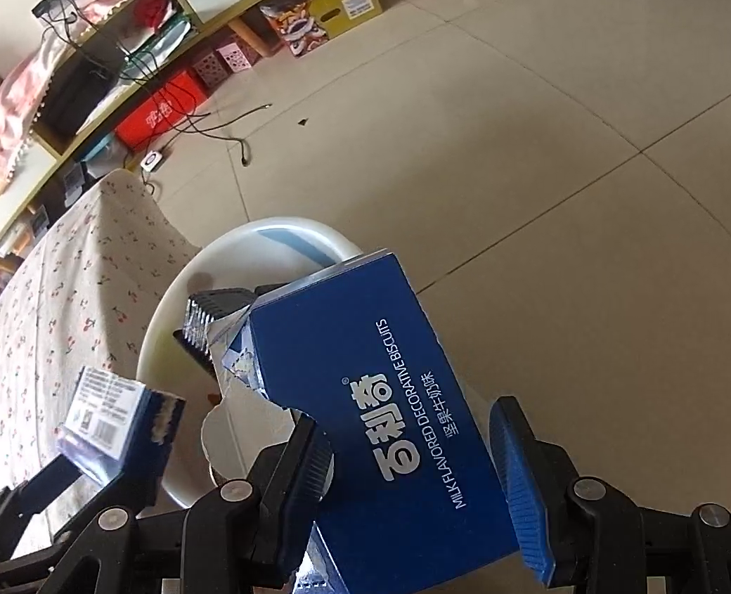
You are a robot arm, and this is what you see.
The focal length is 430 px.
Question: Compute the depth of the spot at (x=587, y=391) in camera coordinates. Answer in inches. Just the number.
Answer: 16.9

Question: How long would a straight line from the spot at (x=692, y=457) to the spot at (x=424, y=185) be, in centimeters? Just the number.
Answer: 52.8

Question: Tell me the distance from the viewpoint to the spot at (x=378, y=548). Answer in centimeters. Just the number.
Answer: 9.5

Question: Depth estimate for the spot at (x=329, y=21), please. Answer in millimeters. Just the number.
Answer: 959

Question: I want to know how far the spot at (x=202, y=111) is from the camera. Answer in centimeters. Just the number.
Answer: 108.1

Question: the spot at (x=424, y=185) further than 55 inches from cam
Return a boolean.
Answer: False

